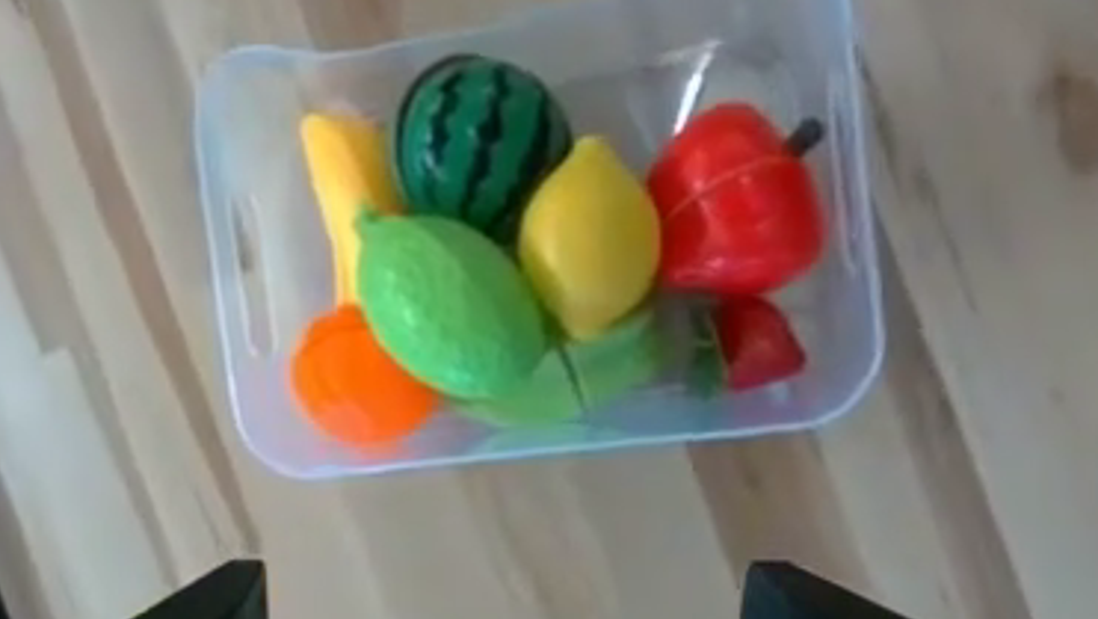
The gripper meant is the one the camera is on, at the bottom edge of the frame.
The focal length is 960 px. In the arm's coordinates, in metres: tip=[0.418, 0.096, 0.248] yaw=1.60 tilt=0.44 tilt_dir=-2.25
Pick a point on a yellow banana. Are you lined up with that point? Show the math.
Yellow banana: at (344, 143)
Spot straight below the gripper: (705, 448)
Gap right in the picture ~ -0.120 m
Gap up in the picture ~ 0.109 m
Picture right, in the arm's axes = (cos(yaw), sin(yaw)) = (cos(1.60), sin(1.60)) = (-0.029, 1.000)
Picture up, in the arm's axes = (-sin(yaw), cos(yaw)) = (-1.000, -0.029)
Move = gap right * picture right + gap up * picture up = -0.120 * (-0.029, 1.000) + 0.109 * (-1.000, -0.029) = (-0.106, -0.123) m
New position = tip + move = (0.418, 0.096) + (-0.106, -0.123) = (0.312, -0.027) m
Length of the move = sqrt((-0.106)**2 + (-0.123)**2) = 0.162 m
Lined up (within 0.02 m)? 0.162 >= 0.02, so no
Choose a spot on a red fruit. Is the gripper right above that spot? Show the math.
Red fruit: at (732, 182)
Spot straight below the gripper: (705, 448)
Gap right in the picture ~ 0.011 m
Gap up in the picture ~ 0.085 m
Picture right, in the arm's axes = (cos(yaw), sin(yaw)) = (cos(1.60), sin(1.60)) = (-0.029, 1.000)
Picture up, in the arm's axes = (-sin(yaw), cos(yaw)) = (-1.000, -0.029)
Move = gap right * picture right + gap up * picture up = 0.011 * (-0.029, 1.000) + 0.085 * (-1.000, -0.029) = (-0.085, 0.009) m
New position = tip + move = (0.418, 0.096) + (-0.085, 0.009) = (0.333, 0.105) m
Length of the move = sqrt((-0.085)**2 + 0.009**2) = 0.085 m
Lined up (within 0.02 m)? 0.085 >= 0.02, so no
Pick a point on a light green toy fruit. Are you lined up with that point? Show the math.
Light green toy fruit: at (448, 300)
Spot straight below the gripper: (705, 448)
Gap right in the picture ~ -0.073 m
Gap up in the picture ~ 0.051 m
Picture right, in the arm's axes = (cos(yaw), sin(yaw)) = (cos(1.60), sin(1.60)) = (-0.029, 1.000)
Picture up, in the arm's axes = (-sin(yaw), cos(yaw)) = (-1.000, -0.029)
Move = gap right * picture right + gap up * picture up = -0.073 * (-0.029, 1.000) + 0.051 * (-1.000, -0.029) = (-0.049, -0.074) m
New position = tip + move = (0.418, 0.096) + (-0.049, -0.074) = (0.369, 0.022) m
Length of the move = sqrt((-0.049)**2 + (-0.074)**2) = 0.089 m
Lined up (within 0.02 m)? 0.089 >= 0.02, so no
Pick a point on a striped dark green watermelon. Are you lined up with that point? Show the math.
Striped dark green watermelon: at (480, 134)
Spot straight below the gripper: (705, 448)
Gap right in the picture ~ -0.066 m
Gap up in the picture ~ 0.104 m
Picture right, in the arm's axes = (cos(yaw), sin(yaw)) = (cos(1.60), sin(1.60)) = (-0.029, 1.000)
Picture up, in the arm's axes = (-sin(yaw), cos(yaw)) = (-1.000, -0.029)
Move = gap right * picture right + gap up * picture up = -0.066 * (-0.029, 1.000) + 0.104 * (-1.000, -0.029) = (-0.102, -0.069) m
New position = tip + move = (0.418, 0.096) + (-0.102, -0.069) = (0.316, 0.027) m
Length of the move = sqrt((-0.102)**2 + (-0.069)**2) = 0.123 m
Lined up (within 0.02 m)? 0.123 >= 0.02, so no
